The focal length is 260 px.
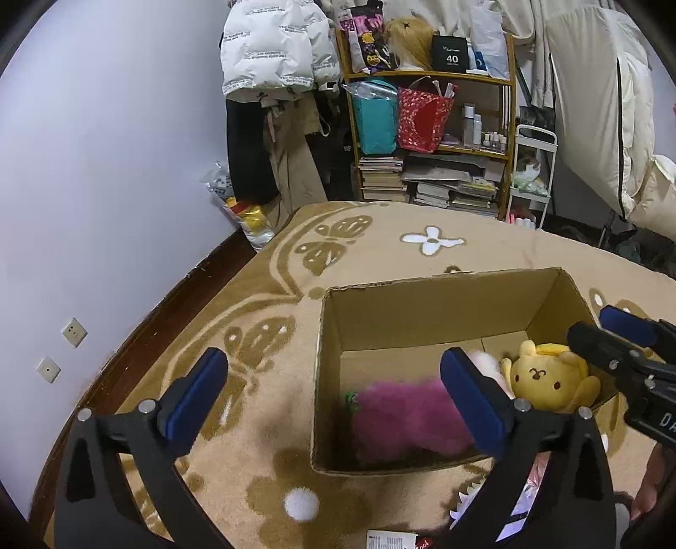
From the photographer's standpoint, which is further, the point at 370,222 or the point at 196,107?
the point at 196,107

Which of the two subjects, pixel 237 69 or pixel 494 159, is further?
pixel 494 159

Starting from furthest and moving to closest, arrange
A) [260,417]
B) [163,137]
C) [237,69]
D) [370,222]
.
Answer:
1. [163,137]
2. [237,69]
3. [370,222]
4. [260,417]

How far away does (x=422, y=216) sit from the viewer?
50.3 centimetres

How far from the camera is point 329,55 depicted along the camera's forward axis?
696mm

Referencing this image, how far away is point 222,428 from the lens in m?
0.23

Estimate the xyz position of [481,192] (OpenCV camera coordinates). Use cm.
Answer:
(64.2, -36.4, 97.2)

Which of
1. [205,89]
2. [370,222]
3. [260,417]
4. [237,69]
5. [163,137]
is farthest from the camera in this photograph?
[205,89]

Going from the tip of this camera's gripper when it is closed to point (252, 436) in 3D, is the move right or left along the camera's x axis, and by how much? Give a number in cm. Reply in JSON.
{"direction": "left", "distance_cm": 8.4}

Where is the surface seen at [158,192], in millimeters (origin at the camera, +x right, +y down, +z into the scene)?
(-704, -333, 833)

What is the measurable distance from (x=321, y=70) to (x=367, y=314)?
0.92 metres

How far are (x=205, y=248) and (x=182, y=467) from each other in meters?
1.09

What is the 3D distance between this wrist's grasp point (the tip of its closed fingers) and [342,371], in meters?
0.15

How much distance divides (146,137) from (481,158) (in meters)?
1.37

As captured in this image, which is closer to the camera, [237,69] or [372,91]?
[237,69]

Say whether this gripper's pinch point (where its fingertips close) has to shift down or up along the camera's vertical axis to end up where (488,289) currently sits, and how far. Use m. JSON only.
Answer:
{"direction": "up", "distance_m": 0.022}

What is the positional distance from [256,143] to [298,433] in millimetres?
1004

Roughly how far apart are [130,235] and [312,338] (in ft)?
2.98

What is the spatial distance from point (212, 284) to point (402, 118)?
3.697 feet

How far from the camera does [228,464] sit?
198 mm

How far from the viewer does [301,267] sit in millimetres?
435

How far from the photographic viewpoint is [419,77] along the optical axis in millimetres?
767

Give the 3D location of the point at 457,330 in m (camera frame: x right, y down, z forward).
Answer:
(0.133, 0.060, 0.255)

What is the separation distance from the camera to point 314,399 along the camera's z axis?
146 mm

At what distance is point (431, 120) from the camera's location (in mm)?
793

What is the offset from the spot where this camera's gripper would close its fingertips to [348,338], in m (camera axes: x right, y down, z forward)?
(0.015, 0.030, 0.134)

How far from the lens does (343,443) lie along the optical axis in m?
0.20
